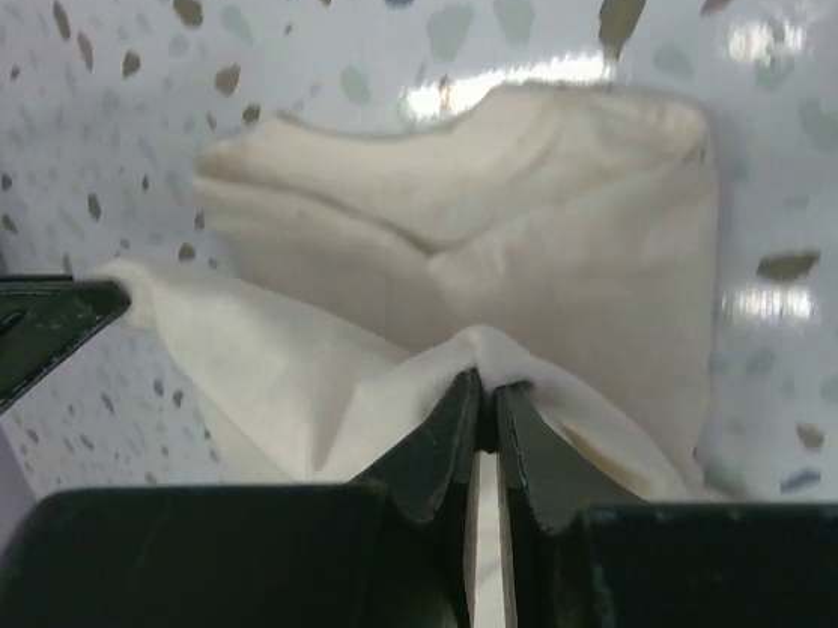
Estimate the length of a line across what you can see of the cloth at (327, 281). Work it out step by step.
Physical size ≈ 25.3 cm
Edge pixels: (95, 271), (711, 298)
Size in the image = √((711 - 95)² + (298 - 271)²) = 617 px
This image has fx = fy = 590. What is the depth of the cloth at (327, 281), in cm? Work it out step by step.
Depth = focal length · physical size / size in the image = 590 · 25.3 / 617 = 24.2 cm
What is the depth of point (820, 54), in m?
0.173
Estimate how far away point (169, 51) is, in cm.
30.3
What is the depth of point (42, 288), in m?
0.233
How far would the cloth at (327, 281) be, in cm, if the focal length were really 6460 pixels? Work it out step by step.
Depth = focal length · physical size / size in the image = 6460 · 25.3 / 617 = 264.9 cm
